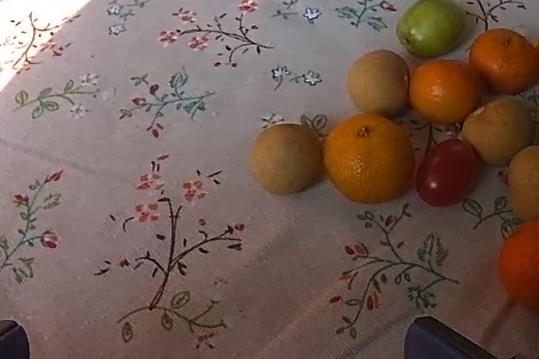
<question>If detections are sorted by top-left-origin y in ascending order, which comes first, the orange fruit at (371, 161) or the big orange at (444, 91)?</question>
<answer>The big orange</answer>
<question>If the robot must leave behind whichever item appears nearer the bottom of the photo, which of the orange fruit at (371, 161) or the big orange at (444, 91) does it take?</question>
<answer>The big orange</answer>
